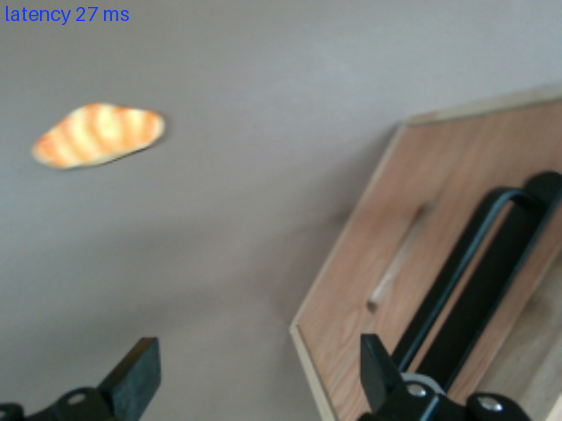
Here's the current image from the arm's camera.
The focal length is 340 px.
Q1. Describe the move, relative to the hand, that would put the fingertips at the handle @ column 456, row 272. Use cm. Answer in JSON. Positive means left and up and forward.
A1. {"left_cm": -11.9, "up_cm": 1.0, "forward_cm": 4.6}

